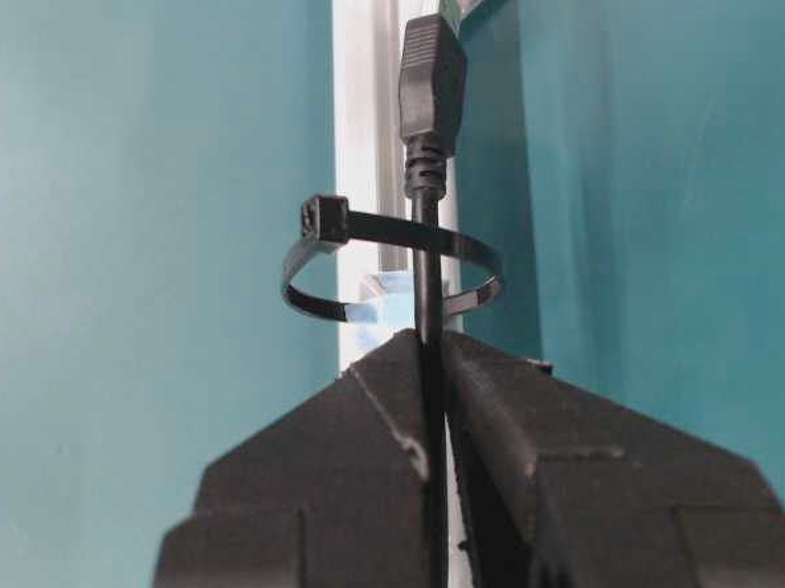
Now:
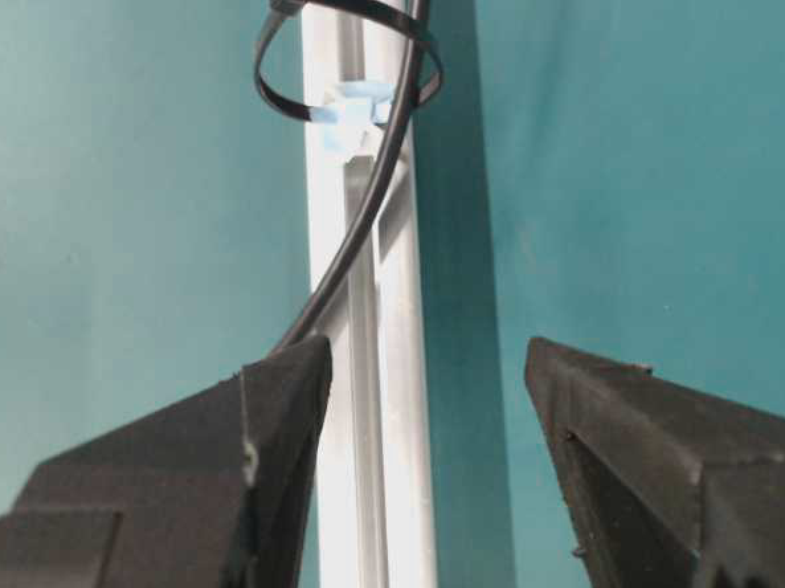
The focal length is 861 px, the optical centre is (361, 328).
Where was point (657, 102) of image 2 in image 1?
[738, 287]
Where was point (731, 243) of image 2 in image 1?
out of view
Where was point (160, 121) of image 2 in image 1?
[171, 291]
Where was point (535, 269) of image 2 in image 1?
hidden
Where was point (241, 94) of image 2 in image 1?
[263, 263]
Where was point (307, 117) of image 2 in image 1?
[342, 317]
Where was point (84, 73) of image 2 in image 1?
[87, 234]
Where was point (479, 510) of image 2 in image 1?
out of view
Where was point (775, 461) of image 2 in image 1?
on the gripper
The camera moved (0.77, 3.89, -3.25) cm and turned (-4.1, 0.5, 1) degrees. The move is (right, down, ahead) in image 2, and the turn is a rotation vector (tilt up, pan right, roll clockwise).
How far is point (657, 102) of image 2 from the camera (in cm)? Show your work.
Same point in image 1: (738, 287)
Lens distortion: small
With the camera's turn undone = (738, 287) rotated by (4.1, -0.5, -1) degrees = (730, 219)
Shift in y = 219 - 102 = 117 px
Pixels from centre = 219 - 328 = -109 px
Depth = (focal length × move down - pixels from centre × move ahead) / shift = (861 × 3.89 - (-109) × (-3.25)) / 117 = (3349.29 - 354.25) / 117 = 2995.04 / 117 = 25.6 cm
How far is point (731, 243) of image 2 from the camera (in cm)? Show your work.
Same point in image 1: out of view, so can't triangulate
Depth by eye ≈ 24.7 cm
